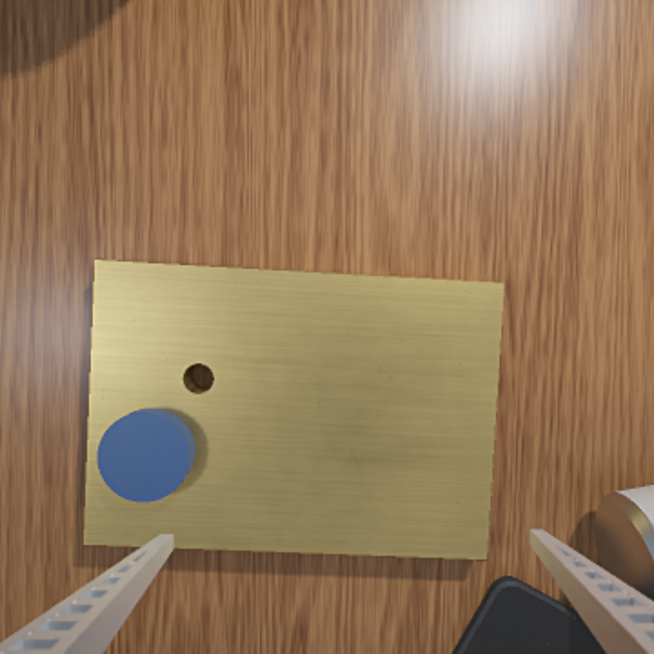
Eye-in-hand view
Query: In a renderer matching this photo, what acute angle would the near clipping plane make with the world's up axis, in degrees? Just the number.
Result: 88
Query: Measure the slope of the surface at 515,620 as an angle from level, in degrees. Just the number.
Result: 0
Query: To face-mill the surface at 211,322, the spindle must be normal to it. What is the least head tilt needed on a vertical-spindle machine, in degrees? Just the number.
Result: 0
